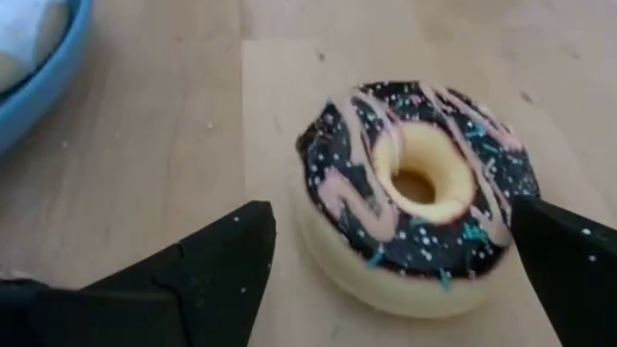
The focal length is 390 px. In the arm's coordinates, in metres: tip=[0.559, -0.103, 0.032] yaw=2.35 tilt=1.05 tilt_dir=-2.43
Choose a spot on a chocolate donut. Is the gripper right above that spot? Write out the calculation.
Chocolate donut: at (400, 125)
Spot straight below the gripper: (396, 209)
Offset right in the image ≈ 0.000 m
Offset up in the image ≈ 0.020 m
Image right, in the arm's axes = (cos(yaw), sin(yaw)) = (cos(2.35), sin(2.35)) = (-0.703, 0.711)
Image up, in the arm's axes = (-sin(yaw), cos(yaw)) = (-0.711, -0.703)
Move = offset right × image right + offset up × image up = 0.000 × (-0.703, 0.711) + 0.020 × (-0.711, -0.703) = (-0.014, -0.014) m
New position = tip + move = (0.559, -0.103) + (-0.014, -0.014) = (0.545, -0.117) m
Length of the move = √((-0.014)² + (-0.014)²) = 0.01980 m
Lined up (within 0.02 m)? 0.01980 < 0.02, so yes
